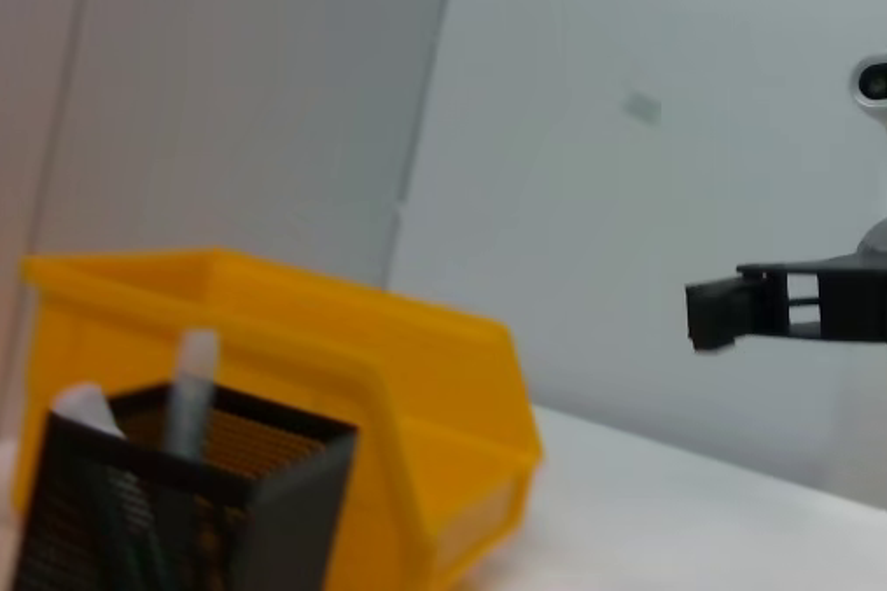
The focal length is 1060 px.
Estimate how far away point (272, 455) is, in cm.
36.9
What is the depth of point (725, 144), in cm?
86.0
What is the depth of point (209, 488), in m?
0.299
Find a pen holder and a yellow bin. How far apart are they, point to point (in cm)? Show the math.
Pen holder: pixel (126, 516), depth ≈ 30.6 cm
Yellow bin: pixel (427, 380), depth ≈ 54.7 cm
Difference across the image ≈ 6.1 cm
Depth difference = 54.7 − 30.6 = 24.1 cm
Straight-line distance = √(difference across the image² + depth difference²) = √(6.1² + 24.1²) = 24.9 cm
